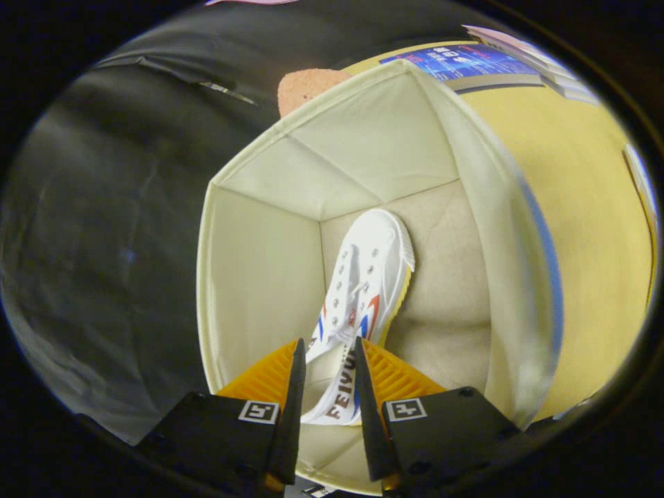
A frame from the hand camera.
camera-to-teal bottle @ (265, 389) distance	No teal bottle visible
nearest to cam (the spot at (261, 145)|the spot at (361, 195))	The spot at (261, 145)
